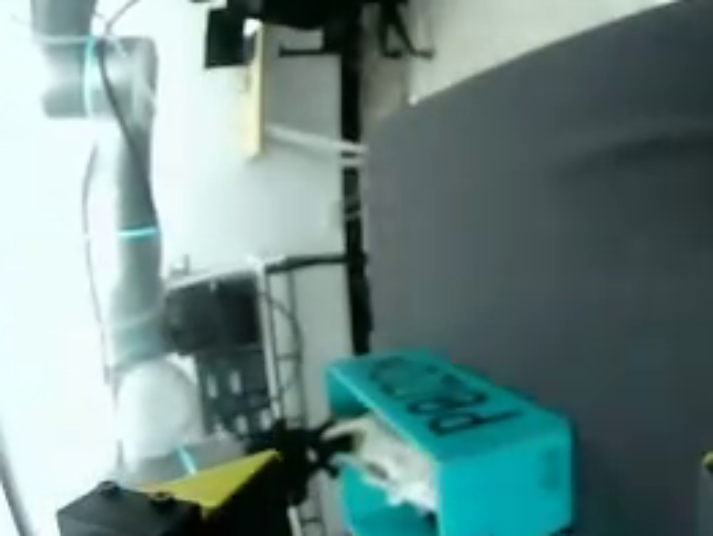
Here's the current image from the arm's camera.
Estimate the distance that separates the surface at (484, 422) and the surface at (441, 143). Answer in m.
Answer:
They're about 0.389 m apart.
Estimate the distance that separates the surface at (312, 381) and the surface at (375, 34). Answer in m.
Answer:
They're about 2.027 m apart.
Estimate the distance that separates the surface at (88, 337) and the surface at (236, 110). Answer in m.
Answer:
They're about 1.520 m apart.
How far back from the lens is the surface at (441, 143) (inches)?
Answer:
Roughly 30.7 in from the viewpoint.
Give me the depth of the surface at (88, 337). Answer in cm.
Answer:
It's 303.8 cm away.
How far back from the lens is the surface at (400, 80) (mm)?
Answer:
That's 2815 mm.
